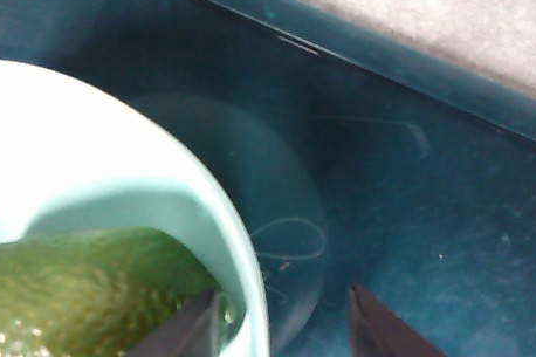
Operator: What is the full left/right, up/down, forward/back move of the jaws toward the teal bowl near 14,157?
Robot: 0.08 m to the left; 0.02 m up; 0.04 m forward.
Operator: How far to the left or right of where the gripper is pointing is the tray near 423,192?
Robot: 0.04 m to the right.
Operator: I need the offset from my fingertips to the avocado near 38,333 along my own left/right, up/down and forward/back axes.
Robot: 0.05 m to the left; 0.00 m down; 0.01 m back.
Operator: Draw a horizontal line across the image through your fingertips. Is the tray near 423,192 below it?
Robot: No.
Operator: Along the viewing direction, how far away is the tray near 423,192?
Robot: 0.15 m.
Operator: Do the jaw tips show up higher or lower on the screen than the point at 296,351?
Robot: Higher.
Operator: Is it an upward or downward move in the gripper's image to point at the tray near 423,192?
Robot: Up.
